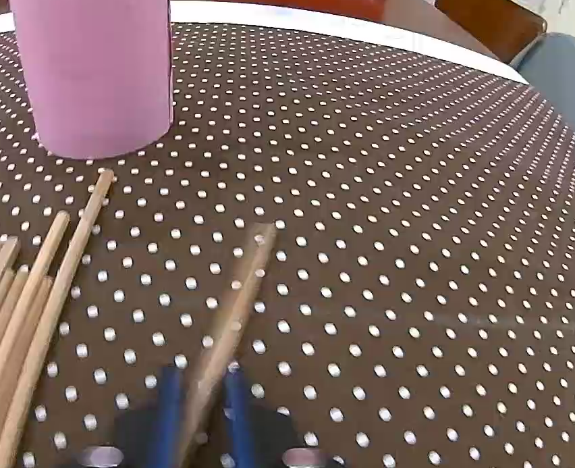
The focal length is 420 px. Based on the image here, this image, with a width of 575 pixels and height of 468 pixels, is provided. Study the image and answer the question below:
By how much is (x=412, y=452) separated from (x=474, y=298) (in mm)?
79

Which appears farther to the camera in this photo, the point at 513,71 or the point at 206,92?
the point at 513,71

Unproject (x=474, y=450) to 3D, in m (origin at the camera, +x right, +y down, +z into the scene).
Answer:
(0.070, 0.072, 0.123)

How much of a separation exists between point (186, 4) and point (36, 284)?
1.302 feet

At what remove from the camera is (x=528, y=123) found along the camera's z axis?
1.108 feet

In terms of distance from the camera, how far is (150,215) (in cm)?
17.2

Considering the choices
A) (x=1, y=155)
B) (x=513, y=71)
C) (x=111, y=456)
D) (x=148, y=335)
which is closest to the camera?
(x=111, y=456)

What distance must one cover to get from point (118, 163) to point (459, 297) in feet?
0.569

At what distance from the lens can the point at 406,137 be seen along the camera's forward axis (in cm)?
25.4

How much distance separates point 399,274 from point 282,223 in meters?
0.055

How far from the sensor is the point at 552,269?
0.196 m

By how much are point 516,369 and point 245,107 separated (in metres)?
0.204

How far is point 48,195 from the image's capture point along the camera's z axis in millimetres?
172

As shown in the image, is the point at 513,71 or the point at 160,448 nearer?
the point at 160,448

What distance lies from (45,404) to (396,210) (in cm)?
17.3

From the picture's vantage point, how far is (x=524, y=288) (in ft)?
0.598

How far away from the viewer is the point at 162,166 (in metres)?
0.198

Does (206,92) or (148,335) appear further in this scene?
(206,92)

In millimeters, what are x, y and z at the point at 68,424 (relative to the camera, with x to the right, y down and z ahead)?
(-65, 58, 105)

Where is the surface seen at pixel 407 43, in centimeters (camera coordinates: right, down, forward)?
(14.0, -21.0, 41.7)

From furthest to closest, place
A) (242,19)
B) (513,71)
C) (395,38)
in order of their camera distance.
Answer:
1. (513,71)
2. (395,38)
3. (242,19)

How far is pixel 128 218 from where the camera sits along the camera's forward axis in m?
0.169

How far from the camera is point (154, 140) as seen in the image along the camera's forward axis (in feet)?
0.695
